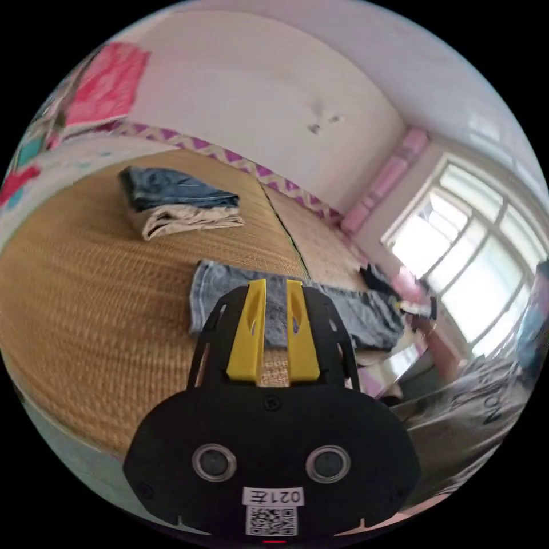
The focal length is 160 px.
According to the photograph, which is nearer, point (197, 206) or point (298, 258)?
point (197, 206)

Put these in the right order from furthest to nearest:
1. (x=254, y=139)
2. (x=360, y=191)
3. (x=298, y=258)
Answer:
(x=360, y=191) > (x=254, y=139) > (x=298, y=258)

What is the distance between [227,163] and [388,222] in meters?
2.615

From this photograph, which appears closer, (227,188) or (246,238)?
(246,238)

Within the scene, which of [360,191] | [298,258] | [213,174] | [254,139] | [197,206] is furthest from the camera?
[360,191]

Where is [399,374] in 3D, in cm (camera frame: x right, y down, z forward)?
(57.2, 44.3, 54.5)

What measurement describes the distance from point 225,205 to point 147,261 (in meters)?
0.400

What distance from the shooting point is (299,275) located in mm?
644

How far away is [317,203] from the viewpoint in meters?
2.579

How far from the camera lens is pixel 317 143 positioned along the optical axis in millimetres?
1809

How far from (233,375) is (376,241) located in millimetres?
2907

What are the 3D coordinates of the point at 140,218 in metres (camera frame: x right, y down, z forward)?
(-0.361, -0.163, 0.314)

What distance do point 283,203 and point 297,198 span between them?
0.946m

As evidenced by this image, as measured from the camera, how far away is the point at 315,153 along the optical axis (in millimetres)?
1932

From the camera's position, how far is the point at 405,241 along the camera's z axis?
209.1 cm

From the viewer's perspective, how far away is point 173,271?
342 mm

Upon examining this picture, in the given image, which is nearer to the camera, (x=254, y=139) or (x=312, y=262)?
(x=312, y=262)

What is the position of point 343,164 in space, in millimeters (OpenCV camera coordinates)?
(1083, -1892, 2119)

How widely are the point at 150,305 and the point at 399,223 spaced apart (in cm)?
308.3

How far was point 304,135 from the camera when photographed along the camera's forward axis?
1698 millimetres

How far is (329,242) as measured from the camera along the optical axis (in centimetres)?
145.8

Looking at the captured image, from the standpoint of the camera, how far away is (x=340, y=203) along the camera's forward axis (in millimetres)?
2682

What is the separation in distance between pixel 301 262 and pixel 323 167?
2.273 metres
